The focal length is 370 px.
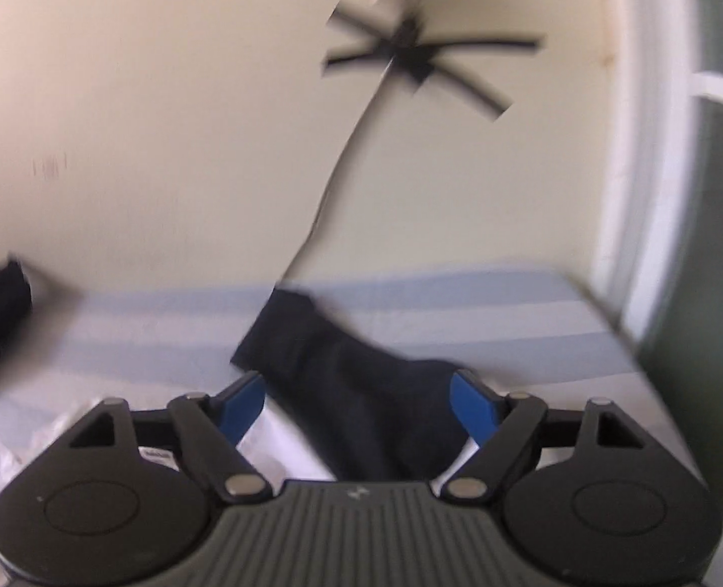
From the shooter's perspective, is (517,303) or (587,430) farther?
(517,303)

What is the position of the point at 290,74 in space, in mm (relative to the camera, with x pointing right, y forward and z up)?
(-74, 343, 230)

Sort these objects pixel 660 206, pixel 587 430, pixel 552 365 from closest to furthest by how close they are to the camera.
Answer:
pixel 587 430 < pixel 552 365 < pixel 660 206

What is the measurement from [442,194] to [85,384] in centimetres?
44.3

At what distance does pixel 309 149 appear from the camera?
38.7cm

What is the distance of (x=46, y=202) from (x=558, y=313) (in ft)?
2.382

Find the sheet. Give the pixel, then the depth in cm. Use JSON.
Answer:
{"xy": [466, 313], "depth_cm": 36.5}

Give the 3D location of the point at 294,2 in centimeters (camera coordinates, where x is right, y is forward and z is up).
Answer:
(-6.8, 29.9, 30.0)

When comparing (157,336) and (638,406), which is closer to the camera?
(638,406)

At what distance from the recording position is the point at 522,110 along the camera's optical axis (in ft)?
1.143

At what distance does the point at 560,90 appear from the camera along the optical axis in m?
0.331

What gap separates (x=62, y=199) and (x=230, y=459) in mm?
588

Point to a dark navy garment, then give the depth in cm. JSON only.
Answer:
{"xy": [350, 383], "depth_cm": 29.7}

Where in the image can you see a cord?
(329,186)

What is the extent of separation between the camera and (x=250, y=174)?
1.326 ft

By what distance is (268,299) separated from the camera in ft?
1.343

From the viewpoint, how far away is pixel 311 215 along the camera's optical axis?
42.7 cm

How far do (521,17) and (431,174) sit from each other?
0.212 m

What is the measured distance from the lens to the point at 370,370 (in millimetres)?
309

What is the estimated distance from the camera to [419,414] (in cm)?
26.5
